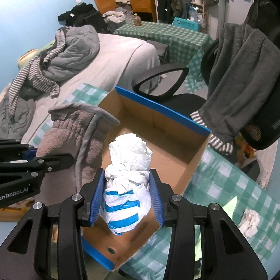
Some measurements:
spatial distance the surface at 221,63 to the box @ 175,155: 42.4 centimeters
the surface at 172,123/the box @ 175,155 closer to camera: the surface at 172,123
the surface at 177,186 distance to camera: 25.7 centimeters
viewer distance to the surface at 129,174: 10.2 centimeters
